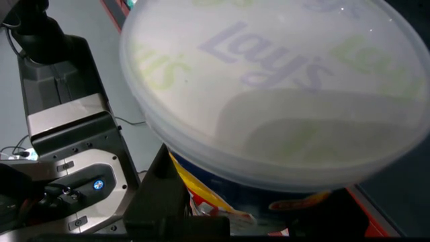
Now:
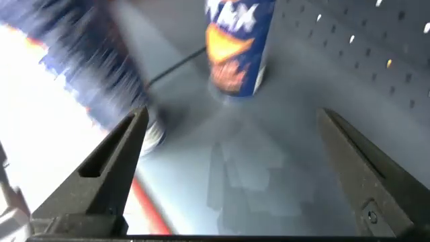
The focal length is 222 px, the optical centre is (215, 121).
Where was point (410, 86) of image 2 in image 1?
out of view
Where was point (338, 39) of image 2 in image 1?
out of view
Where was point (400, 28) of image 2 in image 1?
out of view
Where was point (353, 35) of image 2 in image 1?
out of view
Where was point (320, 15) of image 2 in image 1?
out of view
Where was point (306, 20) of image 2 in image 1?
out of view
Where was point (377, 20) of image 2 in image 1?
out of view
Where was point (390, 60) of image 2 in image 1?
out of view
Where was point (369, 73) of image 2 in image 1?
out of view
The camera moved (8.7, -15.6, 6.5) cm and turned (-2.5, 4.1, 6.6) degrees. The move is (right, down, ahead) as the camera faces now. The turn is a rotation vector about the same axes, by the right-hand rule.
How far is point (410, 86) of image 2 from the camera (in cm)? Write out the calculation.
Match in image 1: out of view, so can't triangulate
Estimated depth ≈ 25.1 cm
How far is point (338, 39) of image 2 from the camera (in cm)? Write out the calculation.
Match in image 1: out of view, so can't triangulate
Estimated depth ≈ 28.3 cm
